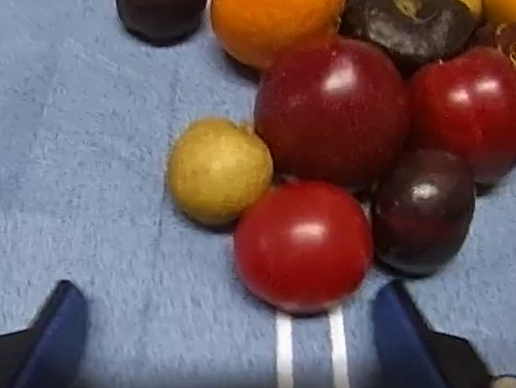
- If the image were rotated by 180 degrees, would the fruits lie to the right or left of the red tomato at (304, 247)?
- left
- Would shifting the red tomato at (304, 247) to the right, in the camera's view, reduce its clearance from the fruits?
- yes
